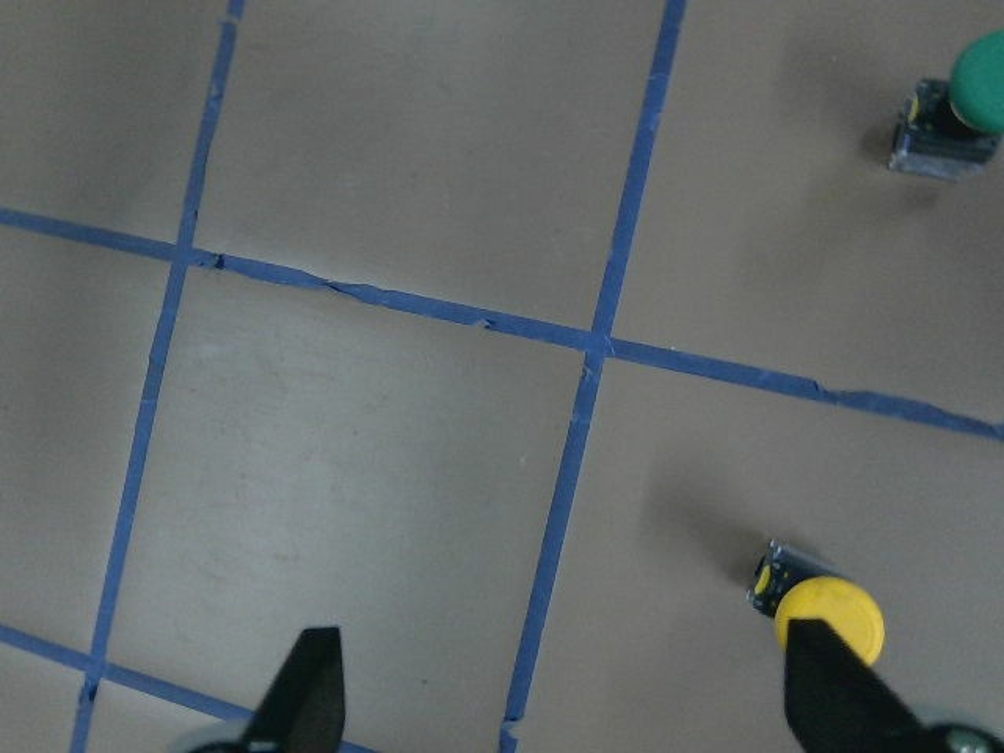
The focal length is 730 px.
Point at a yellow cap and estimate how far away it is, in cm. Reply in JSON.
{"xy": [824, 596], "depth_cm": 27.1}
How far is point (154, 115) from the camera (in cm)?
41.2
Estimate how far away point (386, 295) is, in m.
0.385
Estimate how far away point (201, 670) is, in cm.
40.3
